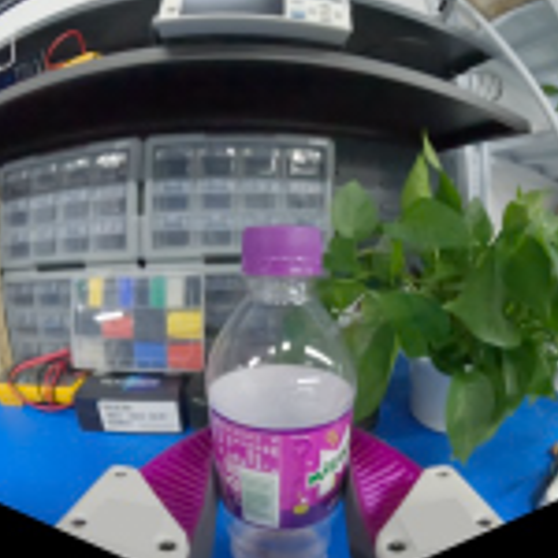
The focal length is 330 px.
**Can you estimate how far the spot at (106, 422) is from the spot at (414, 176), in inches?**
Around 18.1 in, point to point.

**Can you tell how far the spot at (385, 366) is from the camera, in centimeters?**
Roughly 21.5 cm.

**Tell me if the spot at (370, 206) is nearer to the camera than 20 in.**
yes

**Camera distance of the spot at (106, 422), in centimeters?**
Depth: 32.8 cm.

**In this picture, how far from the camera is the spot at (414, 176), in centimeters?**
Roughly 32.1 cm from the viewpoint.

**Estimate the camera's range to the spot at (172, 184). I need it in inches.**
Estimated at 16.8 in.

